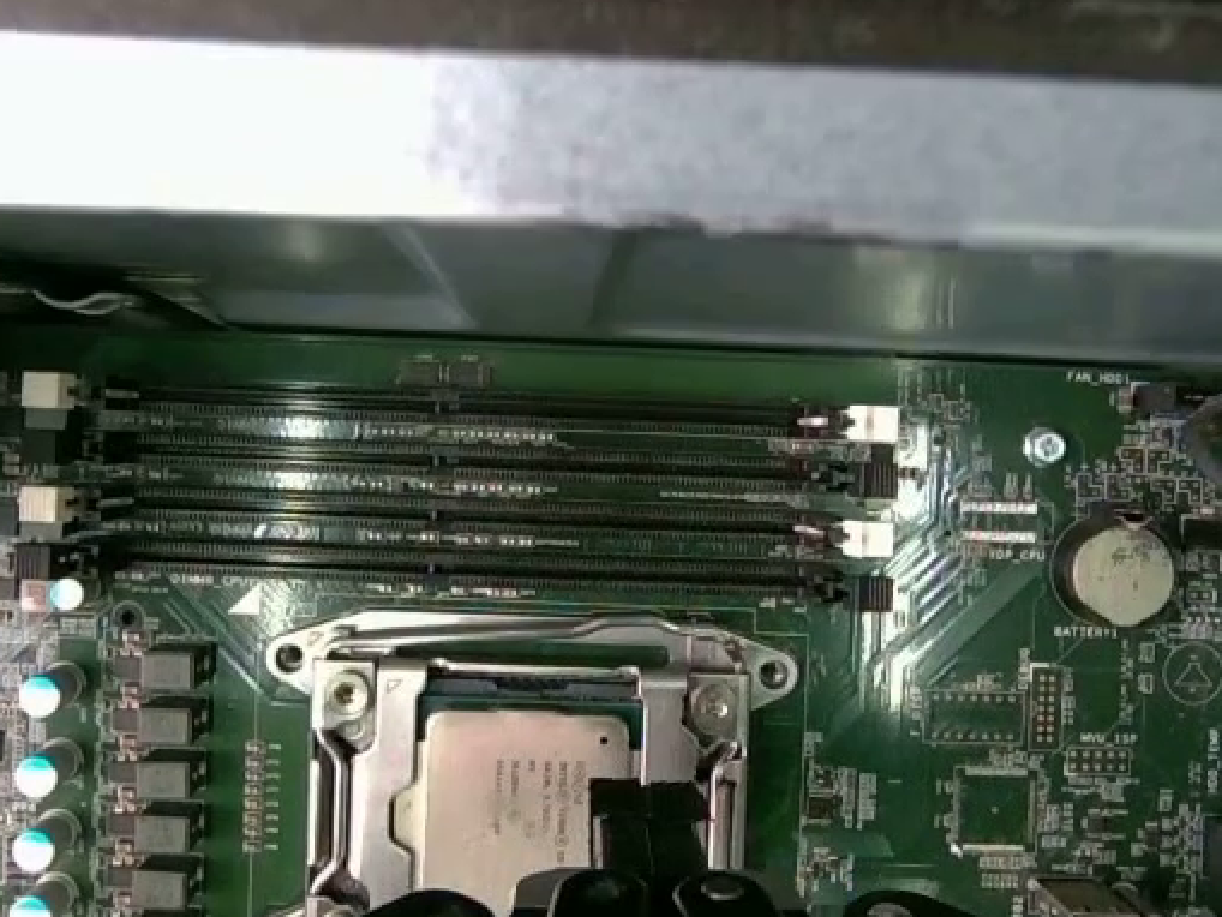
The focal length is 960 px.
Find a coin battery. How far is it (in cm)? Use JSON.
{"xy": [1115, 572], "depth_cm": 18.1}
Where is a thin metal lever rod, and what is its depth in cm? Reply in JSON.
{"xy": [534, 632], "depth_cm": 18.2}
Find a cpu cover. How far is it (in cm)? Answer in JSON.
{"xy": [363, 793], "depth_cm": 17.8}
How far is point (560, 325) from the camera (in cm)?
17.1
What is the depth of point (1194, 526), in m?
0.185
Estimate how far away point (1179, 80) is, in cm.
3.7
